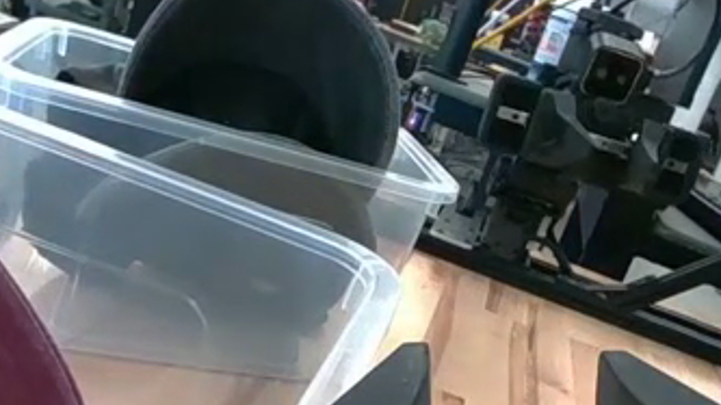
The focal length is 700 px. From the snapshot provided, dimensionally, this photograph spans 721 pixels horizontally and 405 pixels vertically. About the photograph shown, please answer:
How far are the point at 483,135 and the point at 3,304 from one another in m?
0.430

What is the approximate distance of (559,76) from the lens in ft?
1.927

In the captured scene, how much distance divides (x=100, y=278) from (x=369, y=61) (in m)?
0.191

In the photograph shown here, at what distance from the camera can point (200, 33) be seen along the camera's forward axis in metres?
0.443

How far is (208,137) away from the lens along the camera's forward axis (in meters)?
0.395

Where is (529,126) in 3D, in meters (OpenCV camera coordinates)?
(0.140, -0.062, 0.571)

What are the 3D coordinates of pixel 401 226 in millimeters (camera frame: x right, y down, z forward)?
(26, 15, 422)

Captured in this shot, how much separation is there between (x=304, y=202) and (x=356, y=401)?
13.01 inches

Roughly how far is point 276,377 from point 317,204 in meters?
0.104

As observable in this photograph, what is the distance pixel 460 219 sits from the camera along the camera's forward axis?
2.399 ft

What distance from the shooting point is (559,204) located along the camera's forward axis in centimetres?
68.5

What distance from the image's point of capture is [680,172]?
21.97 inches

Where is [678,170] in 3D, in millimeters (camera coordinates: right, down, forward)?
(265, -28, 558)

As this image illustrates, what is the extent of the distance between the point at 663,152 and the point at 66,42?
44.8cm

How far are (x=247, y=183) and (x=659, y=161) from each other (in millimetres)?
347

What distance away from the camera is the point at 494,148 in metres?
0.590

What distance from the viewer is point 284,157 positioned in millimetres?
396

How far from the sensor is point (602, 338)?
0.616m
